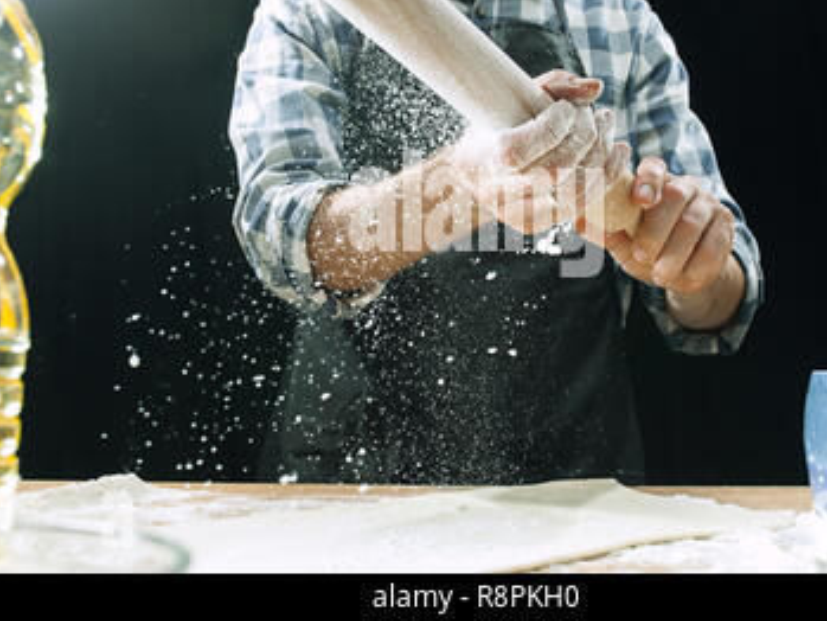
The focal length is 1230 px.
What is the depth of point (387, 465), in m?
1.269
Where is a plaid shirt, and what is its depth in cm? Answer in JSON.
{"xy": [316, 110], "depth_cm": 128.7}
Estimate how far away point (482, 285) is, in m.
1.310
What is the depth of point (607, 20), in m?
1.448
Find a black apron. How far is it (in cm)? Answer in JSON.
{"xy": [460, 330], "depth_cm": 129.6}
